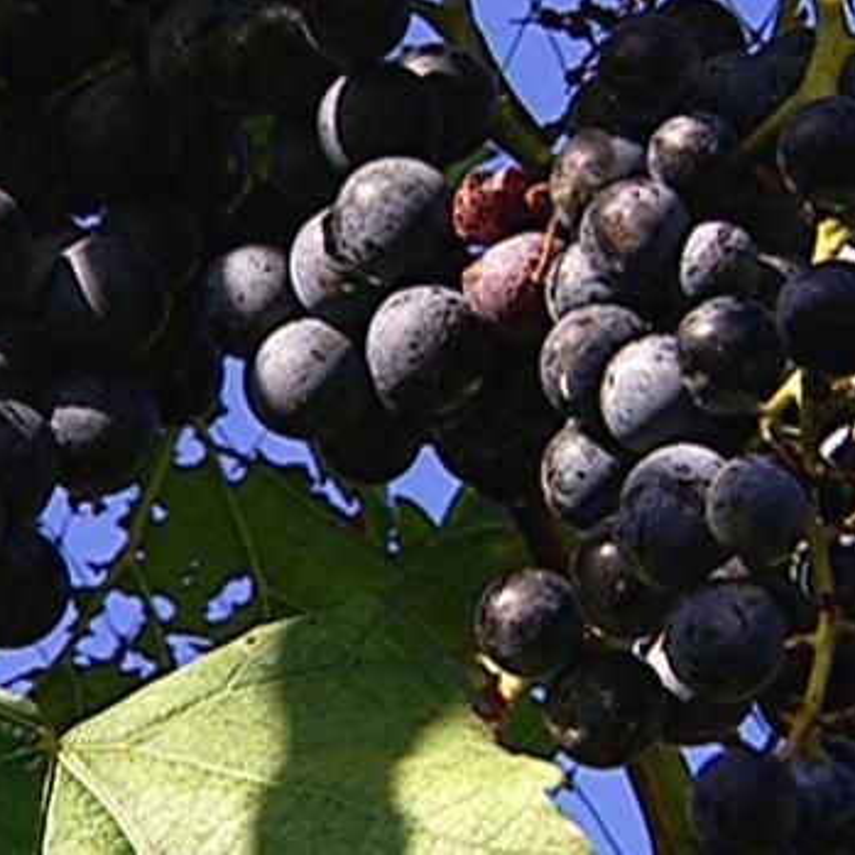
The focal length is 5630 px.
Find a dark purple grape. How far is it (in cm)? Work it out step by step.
Location: (670, 518)
Edges: (662, 589), (674, 444)
Size in pixels = sqrt((674 - 662)^2 + (589 - 444)^2) = 145 px
Real size: about 1.7 cm
Depth = focal length * real size / size in pixels = 5630 * 1.7 / 145 = 66.0 cm
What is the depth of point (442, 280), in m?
0.691
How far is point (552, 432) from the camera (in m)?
0.692
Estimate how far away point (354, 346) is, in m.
0.692
